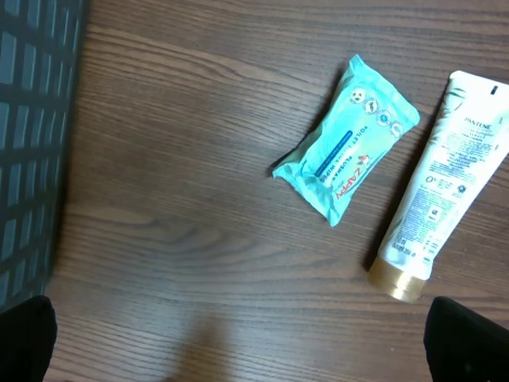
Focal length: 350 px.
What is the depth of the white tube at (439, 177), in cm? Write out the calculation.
Real size: about 21.0 cm
Edges: (372, 280), (502, 83)
Size in pixels = sqrt((502 - 372)^2 + (280 - 83)^2) = 236 px
Distance from the camera = focal length * real size / size in pixels = 350 * 21.0 / 236 = 31.1 cm
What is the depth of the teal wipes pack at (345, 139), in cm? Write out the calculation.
Real size: about 12.4 cm
Edges: (302, 195), (390, 83)
Size in pixels = sqrt((390 - 302)^2 + (195 - 83)^2) = 142 px
Distance from the camera = focal length * real size / size in pixels = 350 * 12.4 / 142 = 30.6 cm
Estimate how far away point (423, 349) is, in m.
0.088
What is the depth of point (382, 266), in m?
0.321
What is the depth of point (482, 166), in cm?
29.9
